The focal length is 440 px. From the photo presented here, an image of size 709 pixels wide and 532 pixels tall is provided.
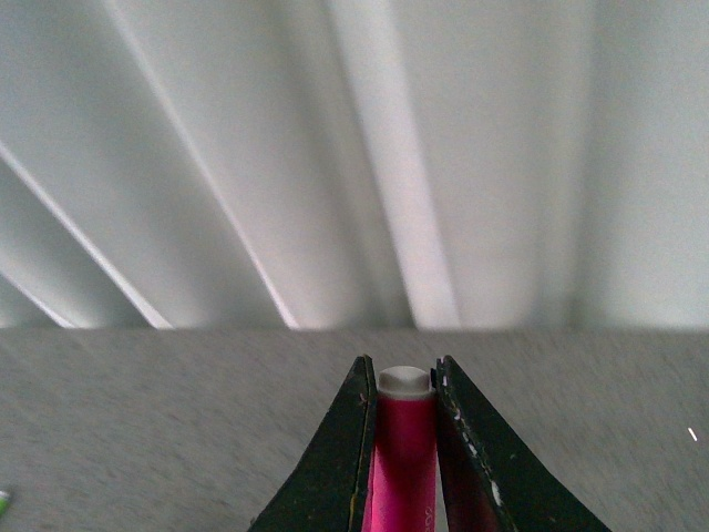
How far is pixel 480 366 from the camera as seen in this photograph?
1.121ft

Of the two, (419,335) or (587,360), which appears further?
(419,335)

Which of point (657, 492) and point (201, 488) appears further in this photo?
point (201, 488)

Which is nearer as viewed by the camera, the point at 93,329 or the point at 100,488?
the point at 100,488

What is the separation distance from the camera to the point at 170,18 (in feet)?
0.779

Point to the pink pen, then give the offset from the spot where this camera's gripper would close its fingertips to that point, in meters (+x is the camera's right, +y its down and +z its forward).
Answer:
(404, 454), offset (0.003, 0.016, -0.009)

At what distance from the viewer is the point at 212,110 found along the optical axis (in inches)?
10.80

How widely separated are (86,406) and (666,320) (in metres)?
0.525

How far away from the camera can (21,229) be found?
1.436 ft

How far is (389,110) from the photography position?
0.247 metres

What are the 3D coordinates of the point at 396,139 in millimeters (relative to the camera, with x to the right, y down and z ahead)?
(24, -78, 261)

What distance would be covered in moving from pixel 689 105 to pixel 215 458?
0.390 metres

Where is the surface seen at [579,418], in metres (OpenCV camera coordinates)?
(0.151, 0.099, 0.293)

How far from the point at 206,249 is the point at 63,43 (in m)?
0.202

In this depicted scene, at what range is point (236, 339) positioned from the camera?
440mm

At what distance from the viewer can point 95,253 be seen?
39.6 centimetres

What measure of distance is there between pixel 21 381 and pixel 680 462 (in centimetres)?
61.1

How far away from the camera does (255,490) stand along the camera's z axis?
31.9 centimetres
